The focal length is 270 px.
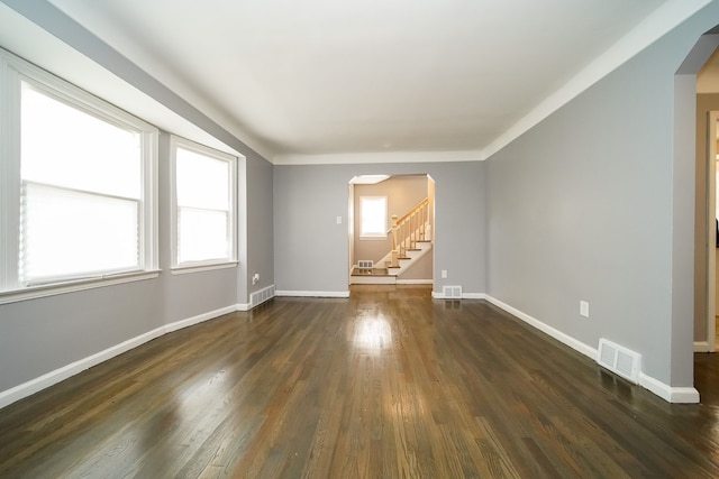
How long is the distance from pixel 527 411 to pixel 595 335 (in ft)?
4.07

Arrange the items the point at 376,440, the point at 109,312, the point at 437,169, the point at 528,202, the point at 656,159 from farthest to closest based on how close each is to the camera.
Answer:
the point at 437,169, the point at 528,202, the point at 109,312, the point at 656,159, the point at 376,440

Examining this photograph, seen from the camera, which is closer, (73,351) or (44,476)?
(44,476)

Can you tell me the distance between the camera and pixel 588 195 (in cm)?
244

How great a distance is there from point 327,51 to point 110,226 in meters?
2.49

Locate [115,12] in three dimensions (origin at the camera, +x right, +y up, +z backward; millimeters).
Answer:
(-1637, 1520, -1834)

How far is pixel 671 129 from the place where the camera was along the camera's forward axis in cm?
174

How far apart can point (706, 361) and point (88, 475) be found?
13.9 ft

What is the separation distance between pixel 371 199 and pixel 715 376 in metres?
6.95

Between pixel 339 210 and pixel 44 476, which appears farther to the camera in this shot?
pixel 339 210

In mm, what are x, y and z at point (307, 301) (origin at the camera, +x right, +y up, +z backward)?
(-901, -1066, -4723)

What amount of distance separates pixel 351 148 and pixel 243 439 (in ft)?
13.8

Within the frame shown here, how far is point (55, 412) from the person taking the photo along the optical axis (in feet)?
5.42

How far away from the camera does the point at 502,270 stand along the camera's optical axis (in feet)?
13.6

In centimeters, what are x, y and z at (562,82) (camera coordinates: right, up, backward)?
(198, 154, -268)

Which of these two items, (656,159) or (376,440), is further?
(656,159)

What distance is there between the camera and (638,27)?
6.37ft

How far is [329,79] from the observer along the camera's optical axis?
2592 mm

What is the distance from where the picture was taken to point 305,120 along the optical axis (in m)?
3.54

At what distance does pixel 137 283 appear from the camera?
271 cm

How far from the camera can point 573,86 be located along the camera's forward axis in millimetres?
2598

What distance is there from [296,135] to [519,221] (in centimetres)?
336

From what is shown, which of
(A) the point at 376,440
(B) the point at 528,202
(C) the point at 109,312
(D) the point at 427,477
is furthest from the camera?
(B) the point at 528,202
